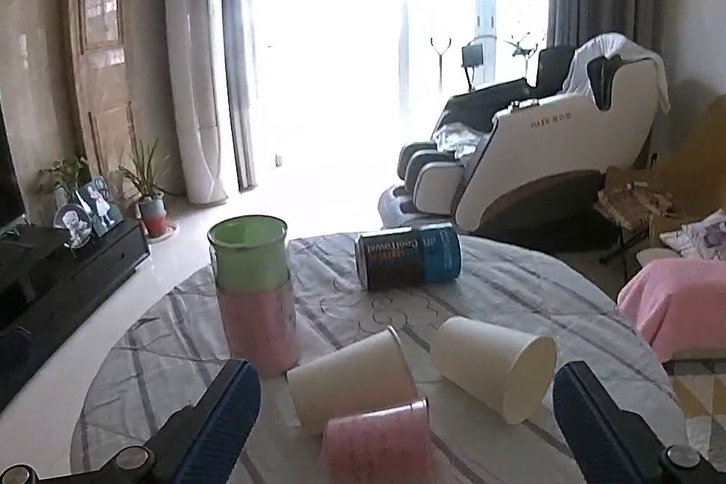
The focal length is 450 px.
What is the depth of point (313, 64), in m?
2.97
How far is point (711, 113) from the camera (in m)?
1.56
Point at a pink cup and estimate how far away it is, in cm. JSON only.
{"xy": [374, 453], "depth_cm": 25.0}
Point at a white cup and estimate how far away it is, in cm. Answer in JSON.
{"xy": [504, 367], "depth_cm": 30.4}
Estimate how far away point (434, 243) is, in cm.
48.7
